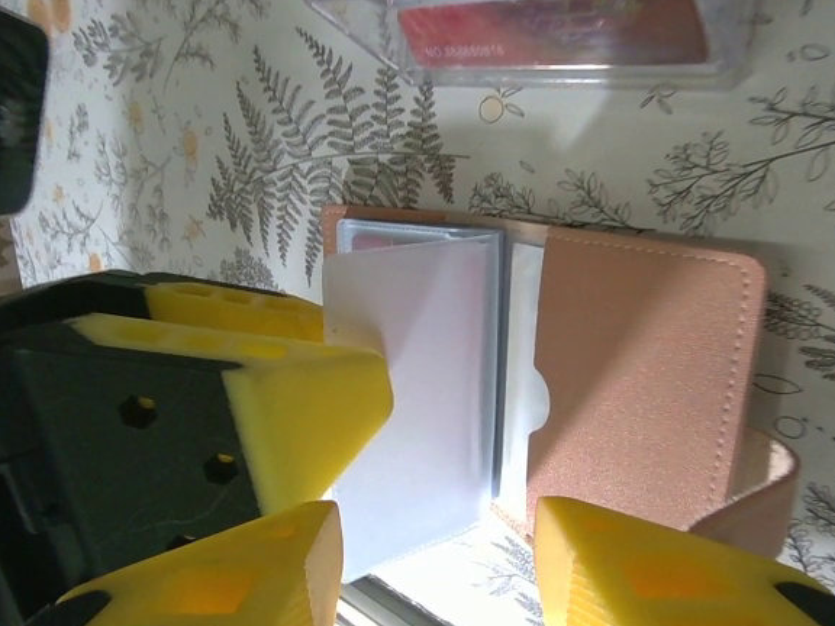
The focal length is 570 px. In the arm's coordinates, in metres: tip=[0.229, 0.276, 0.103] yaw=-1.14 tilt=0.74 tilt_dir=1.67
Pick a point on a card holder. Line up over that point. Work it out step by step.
Card holder: pixel (645, 326)
Going straight down, the gripper lands at: (618, 400)
Error right in the image ≈ 0.006 m
Error up in the image ≈ 0.020 m
Image right, in the arm's axes = (cos(yaw), sin(yaw)) = (cos(-1.14), sin(-1.14)) = (0.418, -0.909)
Image up, in the arm's axes = (-sin(yaw), cos(yaw)) = (0.909, 0.418)
Move = error right × image right + error up × image up = 0.006 × (0.418, -0.909) + 0.020 × (0.909, 0.418) = (0.021, 0.003) m
Target = tip + move = (0.229, 0.276) + (0.021, 0.003) = (0.250, 0.279) m
Length of the move = √(0.021² + 0.003²) = 0.021 m
Lined up to begin with (within 0.02 m)? 0.021 ≥ 0.02, so no
